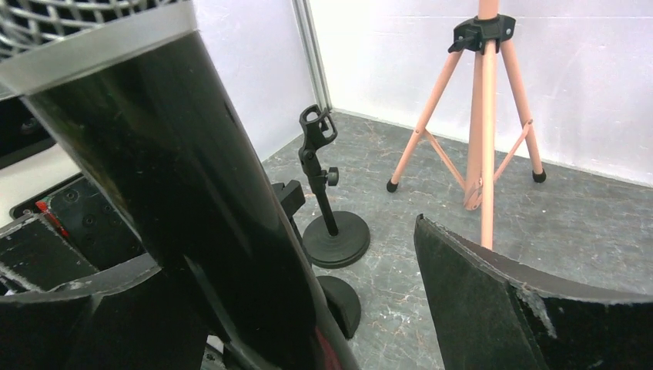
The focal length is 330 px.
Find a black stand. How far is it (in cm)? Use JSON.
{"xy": [336, 234], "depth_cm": 54.5}
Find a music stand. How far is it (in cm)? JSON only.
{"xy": [483, 34], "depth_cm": 33.8}
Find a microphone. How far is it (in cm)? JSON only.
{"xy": [107, 68], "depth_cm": 6.2}
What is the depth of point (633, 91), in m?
0.48
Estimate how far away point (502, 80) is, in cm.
60.3
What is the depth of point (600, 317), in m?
0.05
